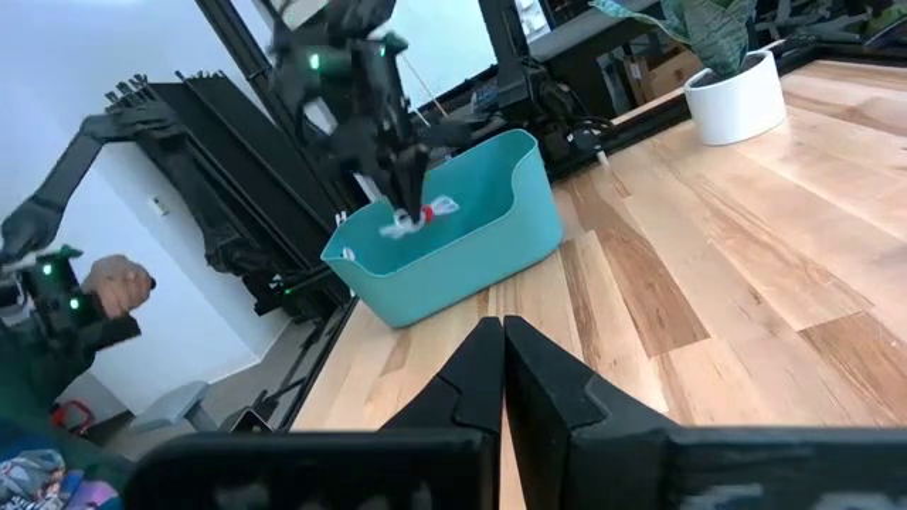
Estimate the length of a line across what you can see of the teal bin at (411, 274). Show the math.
Actual span: about 24.0 cm
Edge pixels: (347, 283), (547, 183)
Apparent span = sqrt((547 - 347)^2 + (283 - 183)^2) = 224 px
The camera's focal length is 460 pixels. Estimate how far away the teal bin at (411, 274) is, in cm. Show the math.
Depth = focal length * actual span / apparent span = 460 * 24.0 / 224 = 49.3 cm
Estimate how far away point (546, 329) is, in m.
0.410
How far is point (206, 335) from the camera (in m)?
2.850
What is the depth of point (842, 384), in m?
0.243
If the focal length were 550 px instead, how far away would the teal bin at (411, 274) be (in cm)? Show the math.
Depth = focal length * actual span / apparent span = 550 * 24.0 / 224 = 58.9 cm
